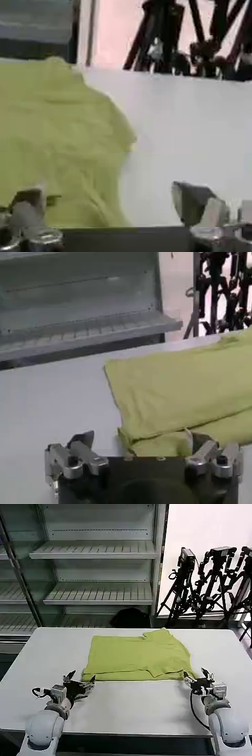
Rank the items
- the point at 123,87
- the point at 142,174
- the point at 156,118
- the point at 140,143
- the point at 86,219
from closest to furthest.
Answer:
the point at 86,219
the point at 142,174
the point at 140,143
the point at 156,118
the point at 123,87

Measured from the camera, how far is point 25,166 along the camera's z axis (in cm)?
30.4

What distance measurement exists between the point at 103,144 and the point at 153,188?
6.8cm

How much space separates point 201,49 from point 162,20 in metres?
0.18

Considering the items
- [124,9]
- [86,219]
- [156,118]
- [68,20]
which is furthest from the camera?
[124,9]

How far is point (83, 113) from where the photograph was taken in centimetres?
39.9

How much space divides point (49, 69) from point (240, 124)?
24.9 centimetres

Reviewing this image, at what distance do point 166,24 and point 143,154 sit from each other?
687 millimetres

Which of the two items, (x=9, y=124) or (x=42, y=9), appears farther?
(x=42, y=9)

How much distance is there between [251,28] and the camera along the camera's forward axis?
110.2 cm

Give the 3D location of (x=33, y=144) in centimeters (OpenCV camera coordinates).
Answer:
(-8.3, 1.7, 33.1)

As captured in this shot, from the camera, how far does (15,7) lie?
3.631ft

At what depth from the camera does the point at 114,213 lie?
0.27m

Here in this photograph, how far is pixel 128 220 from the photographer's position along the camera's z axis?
0.26 metres

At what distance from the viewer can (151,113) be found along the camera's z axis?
1.386 ft

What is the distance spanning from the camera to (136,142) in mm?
361

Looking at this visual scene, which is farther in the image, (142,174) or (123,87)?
(123,87)

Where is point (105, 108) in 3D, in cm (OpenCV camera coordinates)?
(-2.4, -1.9, 41.2)

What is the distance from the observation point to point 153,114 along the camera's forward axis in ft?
1.38

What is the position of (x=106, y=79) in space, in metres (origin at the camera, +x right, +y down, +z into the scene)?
(-0.027, -0.061, 0.499)

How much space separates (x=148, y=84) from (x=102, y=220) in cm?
27.2

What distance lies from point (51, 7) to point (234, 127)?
896 mm

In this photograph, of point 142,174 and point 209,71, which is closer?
point 142,174
